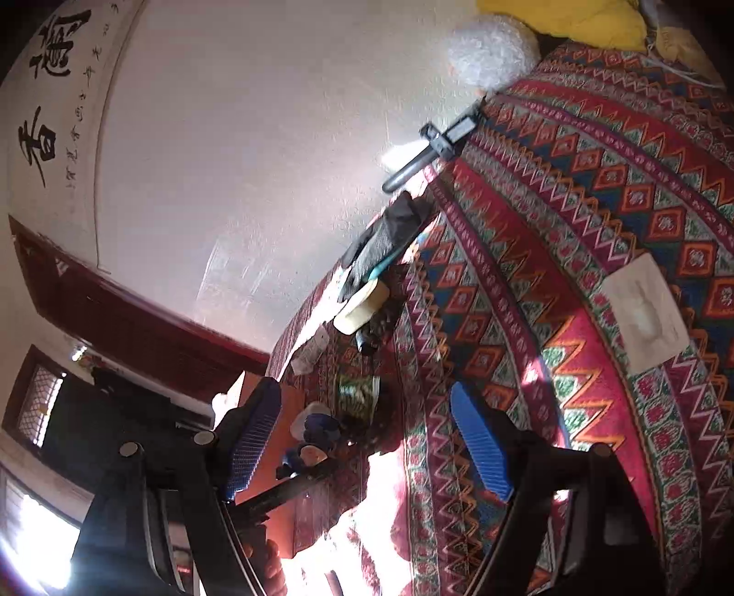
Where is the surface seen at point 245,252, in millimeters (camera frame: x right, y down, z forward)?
(-338, -146, 752)

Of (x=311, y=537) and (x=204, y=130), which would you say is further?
(x=204, y=130)

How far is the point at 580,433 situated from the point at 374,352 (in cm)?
29.1

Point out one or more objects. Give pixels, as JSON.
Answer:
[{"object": "white sachet", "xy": [642, 312]}]

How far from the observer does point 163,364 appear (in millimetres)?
1490

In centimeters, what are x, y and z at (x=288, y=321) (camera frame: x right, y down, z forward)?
(-26.5, 6.4, 98.5)

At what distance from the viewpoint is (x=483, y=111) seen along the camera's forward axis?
1.321ft

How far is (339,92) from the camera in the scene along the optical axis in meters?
0.448

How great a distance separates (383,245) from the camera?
0.412 meters

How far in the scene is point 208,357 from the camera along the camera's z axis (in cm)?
173.3

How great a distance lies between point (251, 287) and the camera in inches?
33.80

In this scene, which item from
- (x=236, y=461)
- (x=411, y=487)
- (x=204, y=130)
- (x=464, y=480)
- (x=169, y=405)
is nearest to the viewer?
(x=236, y=461)

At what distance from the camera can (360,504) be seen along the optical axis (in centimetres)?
27.5

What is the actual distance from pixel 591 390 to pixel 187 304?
44.73 inches

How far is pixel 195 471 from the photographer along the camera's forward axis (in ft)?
0.188

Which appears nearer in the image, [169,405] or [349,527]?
[349,527]

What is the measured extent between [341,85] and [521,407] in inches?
23.55

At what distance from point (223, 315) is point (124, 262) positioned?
1.494 ft
